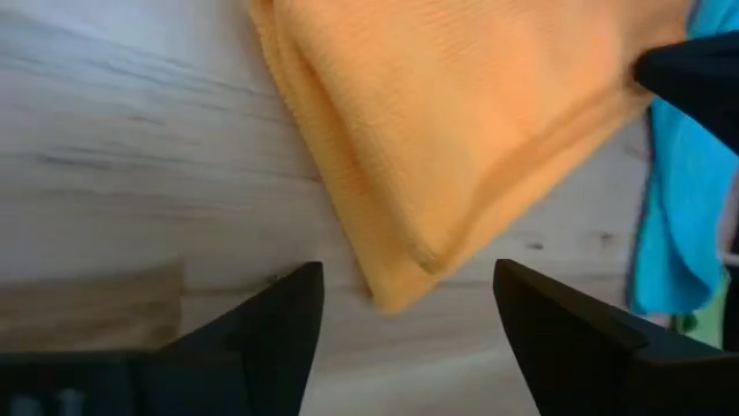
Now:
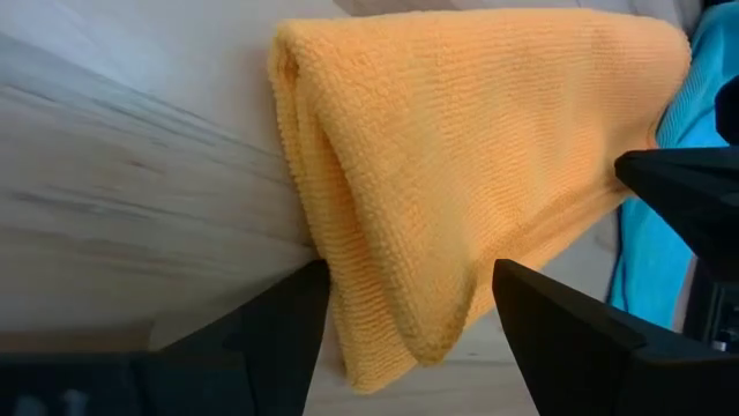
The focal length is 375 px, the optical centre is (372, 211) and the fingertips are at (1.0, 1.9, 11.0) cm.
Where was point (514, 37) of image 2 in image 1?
out of view
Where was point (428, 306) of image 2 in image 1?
[433, 225]
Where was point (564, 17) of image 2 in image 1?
out of view
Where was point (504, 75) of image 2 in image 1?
out of view
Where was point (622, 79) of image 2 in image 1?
out of view
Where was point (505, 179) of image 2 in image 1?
[509, 90]
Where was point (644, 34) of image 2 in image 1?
out of view
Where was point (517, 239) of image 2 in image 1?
[530, 150]
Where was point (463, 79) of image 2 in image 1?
out of view
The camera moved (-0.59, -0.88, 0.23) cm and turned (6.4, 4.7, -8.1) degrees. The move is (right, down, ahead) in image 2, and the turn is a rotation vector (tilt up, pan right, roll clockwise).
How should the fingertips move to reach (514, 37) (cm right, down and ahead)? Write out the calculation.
Same point in image 1: out of view, so can't triangulate
Estimated depth ≈ 10.8 cm
Right of the camera = (x − centre x) × depth / focal length = (514 − 372) × 10.8 / 375 = 4.1 cm
Down from the camera = (y − centre y) × depth / focal length = (37 − 211) × 10.8 / 375 = -5.0 cm
From the fingertips = (right, down, depth) − fingertips = (4.1, -5.0, 10.8) − (1.0, 1.9, 11.0) = (3.1, -6.9, -0.2) cm
Between the fingers? no
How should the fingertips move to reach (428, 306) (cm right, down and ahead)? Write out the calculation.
Same point in image 1: (433, 225)
Lens distortion: small
With the camera's turn undone = (433, 225) rotated by (-6.4, -4.7, 8.1) degrees = (397, 273)
Parallax in y = 273 − 306 = -33 px
Pixels from centre = 273 − 211 = 62 px
Depth = (focal length × move down − pixels from centre × move ahead) / parallax = (375 × (-0.88) − 62 × 0.23) / (-33) = (-330 − 14.26) / (-33) = -344.26 / (-33) = 10.4 cm
Right of the camera = (x − centre x) × depth / focal length = (428 − 372) × 10.4 / 375 = 1.6 cm
Down from the camera = (y − centre y) × depth / focal length = (306 − 211) × 10.4 / 375 = 2.6 cm
From the fingertips = (right, down, depth) − fingertips = (1.6, 2.6, 10.4) − (1.0, 1.9, 11.0) = (0.6, 0.7, -0.6) cm
Between the fingers? yes
